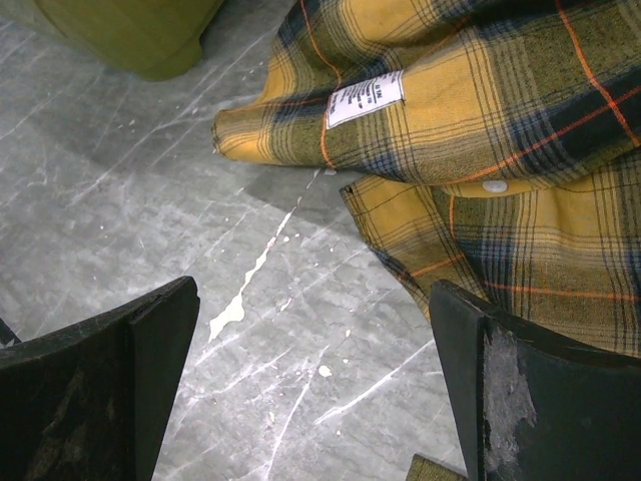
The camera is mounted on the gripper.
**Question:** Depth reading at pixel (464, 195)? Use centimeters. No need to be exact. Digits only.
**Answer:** 23

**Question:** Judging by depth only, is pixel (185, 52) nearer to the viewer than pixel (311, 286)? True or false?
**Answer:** False

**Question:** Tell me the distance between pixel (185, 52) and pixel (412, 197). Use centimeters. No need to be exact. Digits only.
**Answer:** 24

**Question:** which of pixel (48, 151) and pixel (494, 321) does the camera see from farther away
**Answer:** pixel (48, 151)

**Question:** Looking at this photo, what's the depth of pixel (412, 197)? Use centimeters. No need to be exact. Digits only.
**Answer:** 27

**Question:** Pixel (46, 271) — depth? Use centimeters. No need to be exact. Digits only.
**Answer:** 34

